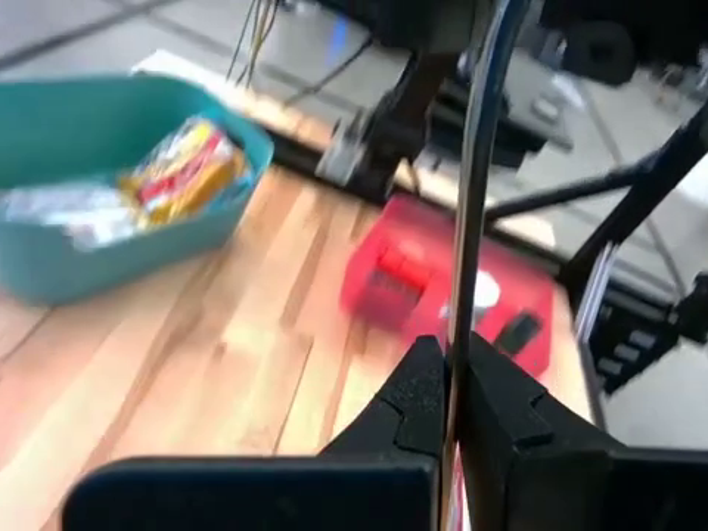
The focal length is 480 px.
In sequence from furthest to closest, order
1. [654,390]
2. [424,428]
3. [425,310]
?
[654,390], [425,310], [424,428]

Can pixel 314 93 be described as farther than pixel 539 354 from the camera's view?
Yes

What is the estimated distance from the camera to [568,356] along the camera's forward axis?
2.114 ft

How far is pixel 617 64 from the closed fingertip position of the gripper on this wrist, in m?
0.117

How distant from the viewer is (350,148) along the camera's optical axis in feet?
2.549

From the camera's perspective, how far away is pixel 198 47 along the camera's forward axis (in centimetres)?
281.1

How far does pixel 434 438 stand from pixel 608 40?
144 millimetres

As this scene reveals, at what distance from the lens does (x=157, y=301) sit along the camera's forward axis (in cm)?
49.0

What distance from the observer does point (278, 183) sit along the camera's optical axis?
2.284 ft

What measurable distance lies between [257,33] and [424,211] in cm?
86.6

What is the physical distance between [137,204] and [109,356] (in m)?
0.174

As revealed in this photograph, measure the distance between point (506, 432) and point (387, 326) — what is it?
0.502 metres

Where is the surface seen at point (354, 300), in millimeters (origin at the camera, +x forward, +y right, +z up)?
(550, 2, -40)

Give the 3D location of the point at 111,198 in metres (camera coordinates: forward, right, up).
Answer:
(0.518, -0.250, 0.069)

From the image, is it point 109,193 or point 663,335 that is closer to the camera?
point 109,193

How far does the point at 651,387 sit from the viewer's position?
2047mm

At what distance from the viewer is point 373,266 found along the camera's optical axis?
53.2 cm

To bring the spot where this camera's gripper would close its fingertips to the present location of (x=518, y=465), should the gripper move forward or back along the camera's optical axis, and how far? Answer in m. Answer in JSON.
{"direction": "back", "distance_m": 0.053}

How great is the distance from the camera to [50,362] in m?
0.414

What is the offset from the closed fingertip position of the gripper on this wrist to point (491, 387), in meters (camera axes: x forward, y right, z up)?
(-0.033, 0.002, 0.000)

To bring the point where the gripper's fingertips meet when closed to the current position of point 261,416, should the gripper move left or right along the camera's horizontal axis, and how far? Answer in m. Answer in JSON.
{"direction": "left", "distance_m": 0.102}

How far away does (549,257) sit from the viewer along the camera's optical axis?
780 millimetres

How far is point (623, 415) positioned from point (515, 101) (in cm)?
142.9

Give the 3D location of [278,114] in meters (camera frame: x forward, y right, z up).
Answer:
(0.811, -0.124, 0.251)

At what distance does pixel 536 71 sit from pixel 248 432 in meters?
1.389

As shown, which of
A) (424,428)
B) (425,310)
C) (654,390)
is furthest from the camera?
(654,390)

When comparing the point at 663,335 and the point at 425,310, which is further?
the point at 663,335
